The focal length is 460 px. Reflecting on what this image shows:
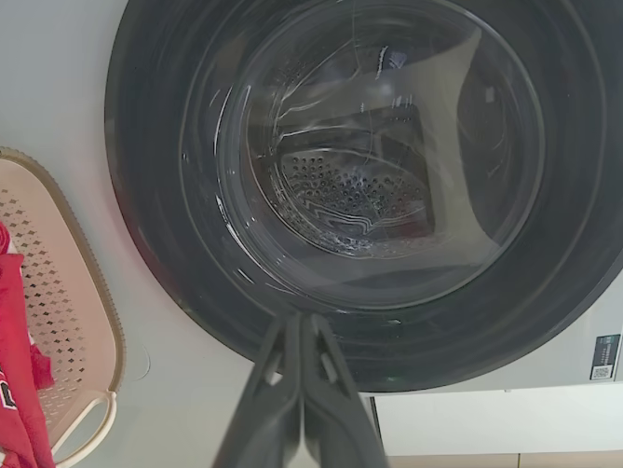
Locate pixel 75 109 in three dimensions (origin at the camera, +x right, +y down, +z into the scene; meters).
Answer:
(-0.213, -0.113, 0.405)

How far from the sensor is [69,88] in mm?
397

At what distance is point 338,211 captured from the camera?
460 mm

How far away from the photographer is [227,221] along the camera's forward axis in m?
0.432

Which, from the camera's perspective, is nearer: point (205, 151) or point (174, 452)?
point (205, 151)

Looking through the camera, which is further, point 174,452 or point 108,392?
point 174,452

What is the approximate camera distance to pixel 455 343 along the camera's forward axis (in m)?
0.437

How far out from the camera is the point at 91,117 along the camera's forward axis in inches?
16.02

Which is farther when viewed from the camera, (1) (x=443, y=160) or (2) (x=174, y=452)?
(2) (x=174, y=452)

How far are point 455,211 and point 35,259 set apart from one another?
0.425m

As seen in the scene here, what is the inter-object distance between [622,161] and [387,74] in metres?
0.196

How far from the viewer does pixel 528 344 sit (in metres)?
0.422

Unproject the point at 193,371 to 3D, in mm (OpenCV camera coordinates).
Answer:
(-145, 169, 552)

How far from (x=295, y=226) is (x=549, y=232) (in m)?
0.232

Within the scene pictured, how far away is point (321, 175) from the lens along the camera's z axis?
0.449 meters

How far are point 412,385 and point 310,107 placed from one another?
280 mm

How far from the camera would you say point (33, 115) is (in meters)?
0.412

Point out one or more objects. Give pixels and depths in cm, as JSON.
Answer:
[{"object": "door", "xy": [389, 153], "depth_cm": 43.0}]
